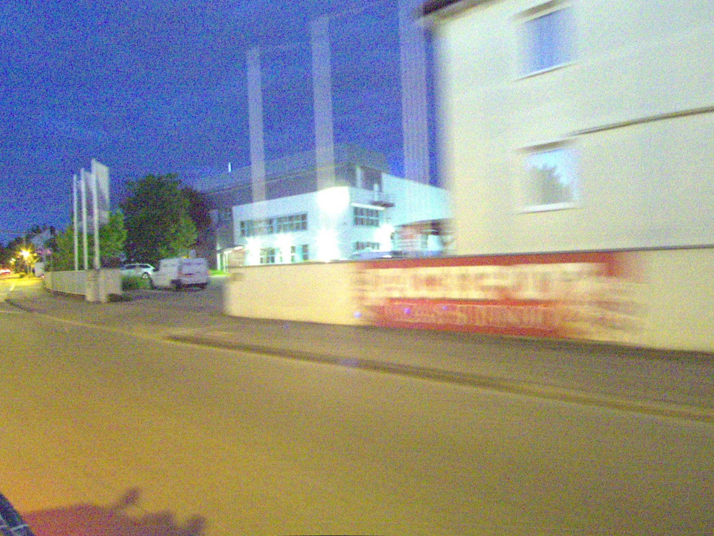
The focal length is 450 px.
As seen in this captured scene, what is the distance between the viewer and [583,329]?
739cm

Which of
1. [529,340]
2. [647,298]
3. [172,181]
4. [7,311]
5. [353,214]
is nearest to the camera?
[647,298]

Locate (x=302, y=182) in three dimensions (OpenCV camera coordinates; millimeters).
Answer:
(-6033, -9180, 48962)

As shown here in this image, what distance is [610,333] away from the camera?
7.20 m

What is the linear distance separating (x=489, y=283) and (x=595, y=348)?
1.94m

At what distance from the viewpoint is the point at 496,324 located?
8.18m

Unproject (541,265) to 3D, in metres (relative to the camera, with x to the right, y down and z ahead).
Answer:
(3.14, -0.03, 7.75)

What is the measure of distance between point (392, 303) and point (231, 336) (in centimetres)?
375

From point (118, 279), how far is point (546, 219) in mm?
18176

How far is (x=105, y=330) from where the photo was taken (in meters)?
12.9

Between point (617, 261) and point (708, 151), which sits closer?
point (617, 261)

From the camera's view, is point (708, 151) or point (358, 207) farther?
point (358, 207)

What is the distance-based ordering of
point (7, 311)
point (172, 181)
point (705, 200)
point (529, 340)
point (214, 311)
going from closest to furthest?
1. point (529, 340)
2. point (705, 200)
3. point (214, 311)
4. point (7, 311)
5. point (172, 181)

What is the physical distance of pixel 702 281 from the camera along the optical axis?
6.55m

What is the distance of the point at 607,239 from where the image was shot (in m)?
9.31

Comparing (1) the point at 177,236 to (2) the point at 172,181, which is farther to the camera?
(2) the point at 172,181

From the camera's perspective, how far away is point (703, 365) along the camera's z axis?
20.7 feet

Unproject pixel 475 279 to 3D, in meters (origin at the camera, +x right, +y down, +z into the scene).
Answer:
(2.20, 0.20, 8.39)

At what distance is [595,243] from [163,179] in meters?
48.6

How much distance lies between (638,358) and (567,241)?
3.59 metres

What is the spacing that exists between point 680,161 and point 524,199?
2833mm

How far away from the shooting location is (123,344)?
10444 mm

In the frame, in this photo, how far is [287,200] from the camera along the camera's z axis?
50.2 m
